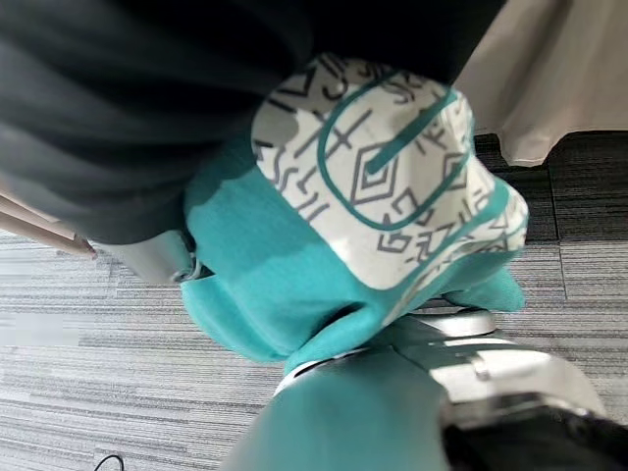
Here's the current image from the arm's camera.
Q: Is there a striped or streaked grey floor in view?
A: Yes, there is.
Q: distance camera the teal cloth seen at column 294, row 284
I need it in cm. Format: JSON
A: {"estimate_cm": 9.1}
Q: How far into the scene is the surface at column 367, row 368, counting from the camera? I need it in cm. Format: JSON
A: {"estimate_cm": 10.1}
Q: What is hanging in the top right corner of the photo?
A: Beige fabric
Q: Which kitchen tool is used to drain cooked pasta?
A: A colander
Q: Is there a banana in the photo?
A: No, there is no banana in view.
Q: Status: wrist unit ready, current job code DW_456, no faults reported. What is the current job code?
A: DW_456
